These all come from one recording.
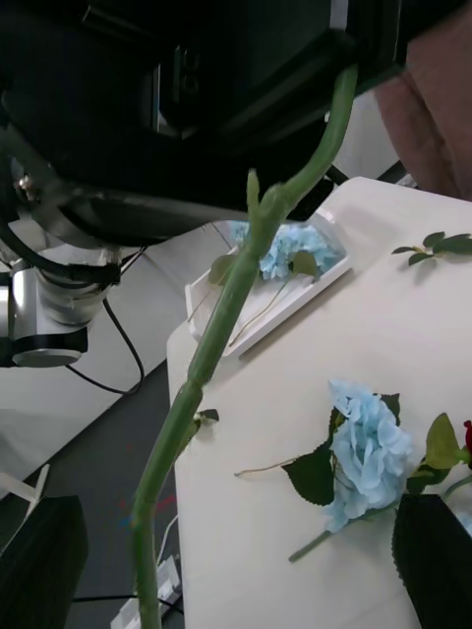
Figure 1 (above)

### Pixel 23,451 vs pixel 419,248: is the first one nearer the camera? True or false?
False

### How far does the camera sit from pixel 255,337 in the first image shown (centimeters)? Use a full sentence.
The range from the camera to pixel 255,337 in the first image shown is 79.5 cm.

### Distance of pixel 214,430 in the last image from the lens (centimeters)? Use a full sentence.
From the lens, pixel 214,430 in the last image is about 73.5 cm away.

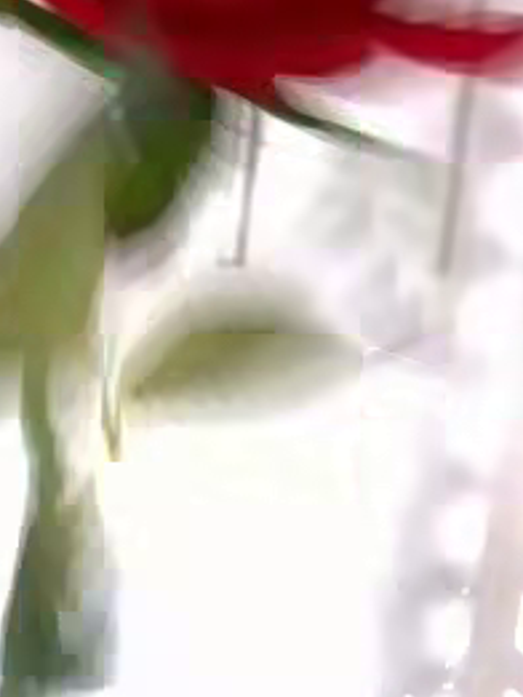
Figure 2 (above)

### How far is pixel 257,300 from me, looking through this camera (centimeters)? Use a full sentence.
Pixel 257,300 lies at roughly 20.9 cm from the camera.

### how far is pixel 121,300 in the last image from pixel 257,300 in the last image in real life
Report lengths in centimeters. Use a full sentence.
Pixel 257,300 in the last image and pixel 121,300 in the last image are 2.8 cm apart.

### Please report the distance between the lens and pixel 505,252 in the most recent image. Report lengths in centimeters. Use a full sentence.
From the lens, pixel 505,252 in the most recent image is about 22.8 cm away.

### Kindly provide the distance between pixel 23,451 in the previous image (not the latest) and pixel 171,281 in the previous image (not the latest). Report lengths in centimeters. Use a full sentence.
From pixel 23,451 in the previous image (not the latest) to pixel 171,281 in the previous image (not the latest) it is 186.3 cm.

